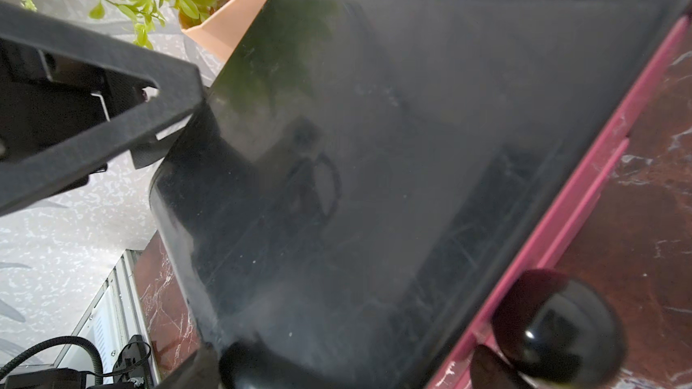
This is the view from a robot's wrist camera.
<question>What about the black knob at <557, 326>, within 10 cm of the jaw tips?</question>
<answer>Yes.</answer>
